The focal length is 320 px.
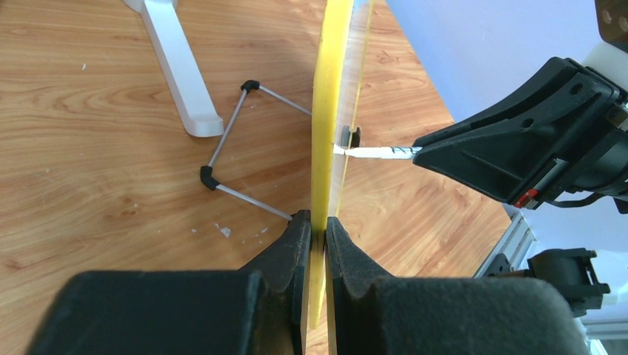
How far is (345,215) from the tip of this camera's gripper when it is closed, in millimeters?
255

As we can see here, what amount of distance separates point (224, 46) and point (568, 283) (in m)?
0.542

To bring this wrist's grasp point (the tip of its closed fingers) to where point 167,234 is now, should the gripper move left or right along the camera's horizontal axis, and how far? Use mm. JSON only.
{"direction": "left", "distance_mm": 126}

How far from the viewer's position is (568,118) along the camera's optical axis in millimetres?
207

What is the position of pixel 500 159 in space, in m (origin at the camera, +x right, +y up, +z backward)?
(0.135, 0.016, -0.235)

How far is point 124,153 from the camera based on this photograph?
270 mm

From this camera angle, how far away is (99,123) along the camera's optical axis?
0.877ft

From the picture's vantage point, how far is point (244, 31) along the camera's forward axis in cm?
42.2

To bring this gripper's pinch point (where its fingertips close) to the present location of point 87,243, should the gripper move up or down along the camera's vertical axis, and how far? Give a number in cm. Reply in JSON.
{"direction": "down", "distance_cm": 2.7}

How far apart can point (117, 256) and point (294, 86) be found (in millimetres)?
300

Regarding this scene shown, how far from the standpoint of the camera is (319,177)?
0.338 feet

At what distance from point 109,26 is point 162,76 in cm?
6.6

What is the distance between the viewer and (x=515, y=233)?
690 mm

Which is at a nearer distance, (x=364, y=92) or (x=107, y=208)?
(x=107, y=208)

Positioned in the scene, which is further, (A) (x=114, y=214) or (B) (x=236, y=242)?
(B) (x=236, y=242)

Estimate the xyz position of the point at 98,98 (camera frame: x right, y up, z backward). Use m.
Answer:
(-0.192, 0.071, -0.274)

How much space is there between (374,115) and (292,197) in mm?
249

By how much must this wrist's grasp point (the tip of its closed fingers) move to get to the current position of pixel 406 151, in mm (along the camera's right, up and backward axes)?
(70, 42, -106)

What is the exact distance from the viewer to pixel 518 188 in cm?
24.1

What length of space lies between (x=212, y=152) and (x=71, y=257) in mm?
146

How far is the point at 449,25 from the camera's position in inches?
29.62

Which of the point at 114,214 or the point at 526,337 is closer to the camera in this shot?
the point at 526,337

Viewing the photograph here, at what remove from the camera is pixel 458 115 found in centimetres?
78.8

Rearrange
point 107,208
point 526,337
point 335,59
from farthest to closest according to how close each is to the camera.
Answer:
point 107,208, point 335,59, point 526,337

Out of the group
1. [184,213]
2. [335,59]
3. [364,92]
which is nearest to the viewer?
[335,59]

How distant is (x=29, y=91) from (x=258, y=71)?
0.760 ft

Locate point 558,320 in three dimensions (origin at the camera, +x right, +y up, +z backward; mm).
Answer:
(24, -14, -31)
